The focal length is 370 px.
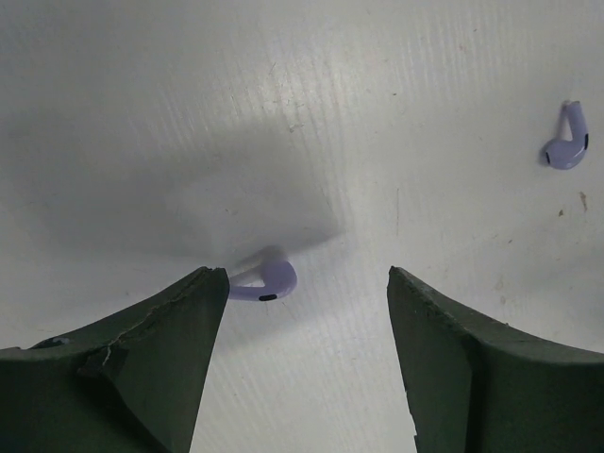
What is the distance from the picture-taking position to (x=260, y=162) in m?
0.150

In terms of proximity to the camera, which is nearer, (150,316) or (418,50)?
(150,316)

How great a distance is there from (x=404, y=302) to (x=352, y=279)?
62 millimetres

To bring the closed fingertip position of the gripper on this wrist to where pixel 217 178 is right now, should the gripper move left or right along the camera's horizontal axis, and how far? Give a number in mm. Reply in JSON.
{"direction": "left", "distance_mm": 34}

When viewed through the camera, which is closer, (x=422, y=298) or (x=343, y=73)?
(x=422, y=298)

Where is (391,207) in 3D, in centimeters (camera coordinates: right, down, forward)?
(4.2, -1.1, 17.5)

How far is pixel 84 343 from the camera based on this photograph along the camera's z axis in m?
0.072

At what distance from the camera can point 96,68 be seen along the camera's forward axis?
12.2 cm

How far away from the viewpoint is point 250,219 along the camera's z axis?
15.8cm

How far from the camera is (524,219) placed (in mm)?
203

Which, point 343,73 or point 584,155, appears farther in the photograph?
point 584,155

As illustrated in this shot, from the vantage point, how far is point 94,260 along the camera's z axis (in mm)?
145

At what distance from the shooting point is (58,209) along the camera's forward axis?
0.442ft

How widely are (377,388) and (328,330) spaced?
58 mm

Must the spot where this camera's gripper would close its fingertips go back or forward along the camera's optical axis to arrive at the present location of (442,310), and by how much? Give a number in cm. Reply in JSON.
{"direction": "back", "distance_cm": 5.4}

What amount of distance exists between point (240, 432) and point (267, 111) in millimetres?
168

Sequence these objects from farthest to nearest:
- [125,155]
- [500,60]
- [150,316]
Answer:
[500,60] > [125,155] > [150,316]

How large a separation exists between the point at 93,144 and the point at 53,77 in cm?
2.3

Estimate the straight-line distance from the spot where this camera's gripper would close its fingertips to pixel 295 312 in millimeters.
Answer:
40

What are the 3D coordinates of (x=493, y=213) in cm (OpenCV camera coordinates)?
(10.1, -0.9, 19.5)

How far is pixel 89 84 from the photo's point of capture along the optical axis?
0.123 m

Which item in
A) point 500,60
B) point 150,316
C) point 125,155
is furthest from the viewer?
point 500,60

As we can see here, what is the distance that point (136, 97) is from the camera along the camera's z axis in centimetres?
12.9

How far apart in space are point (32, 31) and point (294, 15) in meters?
0.085

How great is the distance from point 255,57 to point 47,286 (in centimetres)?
11.9

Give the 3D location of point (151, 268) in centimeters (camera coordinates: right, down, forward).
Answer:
(-6.3, 1.6, 15.3)

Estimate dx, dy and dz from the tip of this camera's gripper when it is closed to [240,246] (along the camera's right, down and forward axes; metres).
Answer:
(-0.027, -0.011, 0.011)
